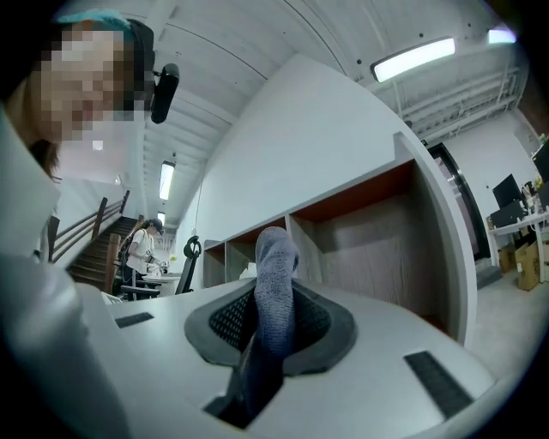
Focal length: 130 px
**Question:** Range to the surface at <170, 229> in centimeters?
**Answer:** 370

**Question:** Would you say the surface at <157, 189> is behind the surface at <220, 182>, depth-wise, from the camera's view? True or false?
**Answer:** true

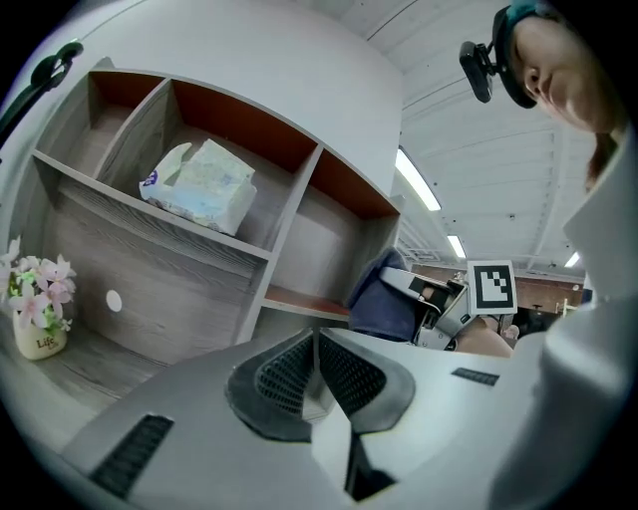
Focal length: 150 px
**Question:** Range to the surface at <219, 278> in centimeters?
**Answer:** 28

